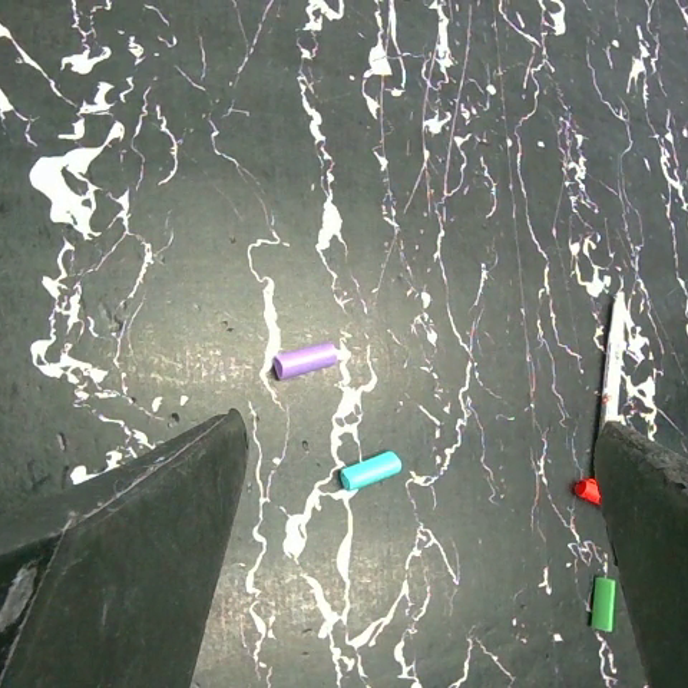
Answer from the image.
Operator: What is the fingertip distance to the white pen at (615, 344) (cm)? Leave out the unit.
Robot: 29.9
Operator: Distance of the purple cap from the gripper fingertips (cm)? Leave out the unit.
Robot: 17.1
